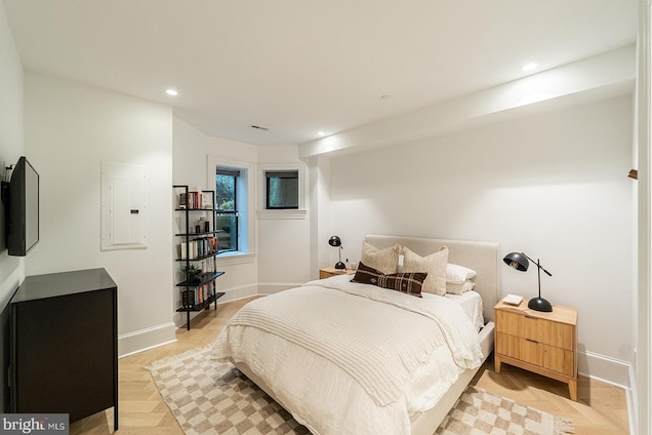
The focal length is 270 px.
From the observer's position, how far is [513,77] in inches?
94.8

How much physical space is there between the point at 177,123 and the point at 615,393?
16.8 ft

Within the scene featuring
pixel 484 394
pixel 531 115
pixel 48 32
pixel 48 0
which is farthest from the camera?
pixel 531 115

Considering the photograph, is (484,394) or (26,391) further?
(484,394)

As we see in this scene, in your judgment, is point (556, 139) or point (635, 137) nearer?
point (635, 137)

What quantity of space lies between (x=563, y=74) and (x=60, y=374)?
420 cm

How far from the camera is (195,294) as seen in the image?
138 inches

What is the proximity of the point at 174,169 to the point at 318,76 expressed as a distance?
7.22 ft

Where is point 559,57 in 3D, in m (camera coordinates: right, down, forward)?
(1.80, -1.23, 2.13)

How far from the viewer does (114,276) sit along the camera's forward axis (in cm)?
273

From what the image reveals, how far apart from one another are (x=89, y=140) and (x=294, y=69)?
81.0 inches

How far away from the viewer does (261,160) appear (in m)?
4.82

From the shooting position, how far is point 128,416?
197 centimetres

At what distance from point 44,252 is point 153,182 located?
1.07 metres

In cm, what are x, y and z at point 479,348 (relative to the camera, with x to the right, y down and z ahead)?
(126, 107, 225)

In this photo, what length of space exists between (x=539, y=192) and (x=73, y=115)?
175 inches

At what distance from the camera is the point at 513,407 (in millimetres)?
2036

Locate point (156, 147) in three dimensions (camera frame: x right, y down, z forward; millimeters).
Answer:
(-1839, -762, 2973)

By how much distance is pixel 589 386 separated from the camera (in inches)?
89.7

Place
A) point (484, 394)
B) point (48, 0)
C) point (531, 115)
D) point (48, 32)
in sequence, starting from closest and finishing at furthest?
point (48, 0) → point (48, 32) → point (484, 394) → point (531, 115)

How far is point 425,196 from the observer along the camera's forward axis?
11.6 ft

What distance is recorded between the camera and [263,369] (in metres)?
1.92

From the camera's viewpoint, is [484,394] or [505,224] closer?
[484,394]
